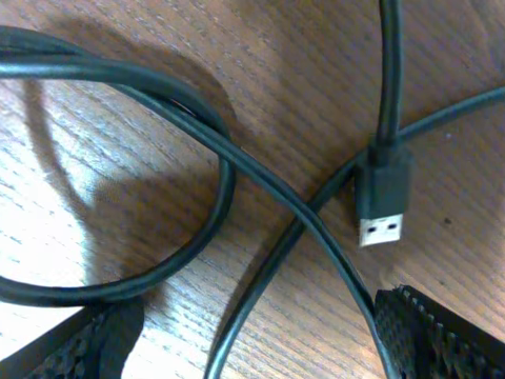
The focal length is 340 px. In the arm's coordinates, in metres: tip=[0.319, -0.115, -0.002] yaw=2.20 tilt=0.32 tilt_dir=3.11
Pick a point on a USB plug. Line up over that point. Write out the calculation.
USB plug: pixel (381, 200)
Where the gripper would land: (249, 300)
Gap right in the image ≈ 0.034 m
Gap up in the image ≈ 0.031 m
Image right, in the arm's axes = (cos(yaw), sin(yaw)) = (cos(2.20), sin(2.20)) = (-0.589, 0.808)
Image up, in the arm's axes = (-sin(yaw), cos(yaw)) = (-0.808, -0.589)
Move = gap right · image right + gap up · image up = 0.034 · (-0.589, 0.808) + 0.031 · (-0.808, -0.589) = (-0.045, 0.009) m
Target = tip + move = (0.319, -0.115) + (-0.045, 0.009) = (0.274, -0.106) m
Length of the move = √((-0.045)² + 0.009²) = 0.046 m
Lined up already (within 0.02 m)? 0.046 ≥ 0.02, so no
